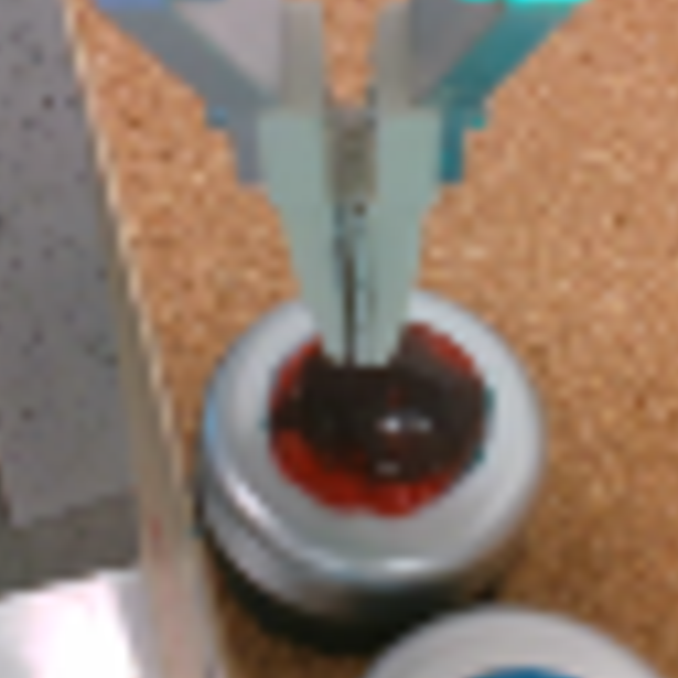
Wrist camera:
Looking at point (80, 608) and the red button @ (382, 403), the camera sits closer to the red button @ (382, 403).
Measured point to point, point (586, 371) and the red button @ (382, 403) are 9.2 cm apart.
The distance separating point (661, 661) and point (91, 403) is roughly 122.5 cm.
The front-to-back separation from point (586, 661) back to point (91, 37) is 14.0 cm.
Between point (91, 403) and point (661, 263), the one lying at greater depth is point (91, 403).
